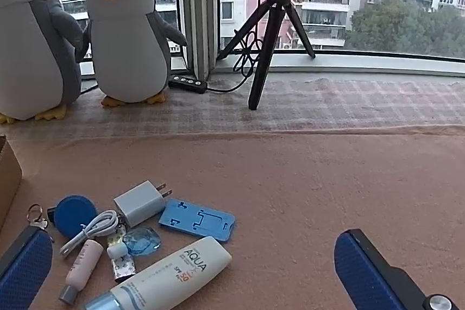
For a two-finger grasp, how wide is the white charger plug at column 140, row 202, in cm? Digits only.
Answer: 5.3
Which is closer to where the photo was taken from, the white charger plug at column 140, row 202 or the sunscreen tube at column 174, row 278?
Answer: sunscreen tube
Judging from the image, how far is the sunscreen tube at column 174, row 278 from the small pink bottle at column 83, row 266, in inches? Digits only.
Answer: 3.6
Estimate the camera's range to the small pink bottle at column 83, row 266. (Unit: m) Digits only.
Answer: 0.298
